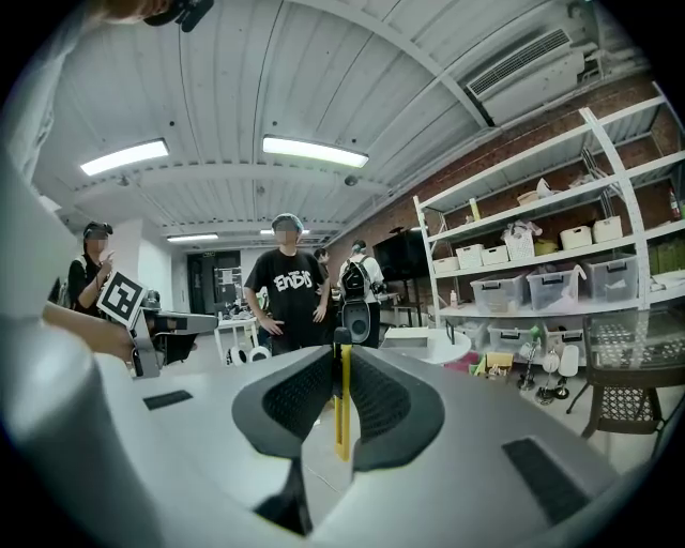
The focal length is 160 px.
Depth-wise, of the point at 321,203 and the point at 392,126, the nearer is the point at 392,126.
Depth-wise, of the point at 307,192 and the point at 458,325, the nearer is the point at 458,325.
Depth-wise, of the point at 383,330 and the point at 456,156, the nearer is the point at 456,156.
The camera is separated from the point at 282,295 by 110 centimetres.
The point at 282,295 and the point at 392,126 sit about 234 centimetres from each other.
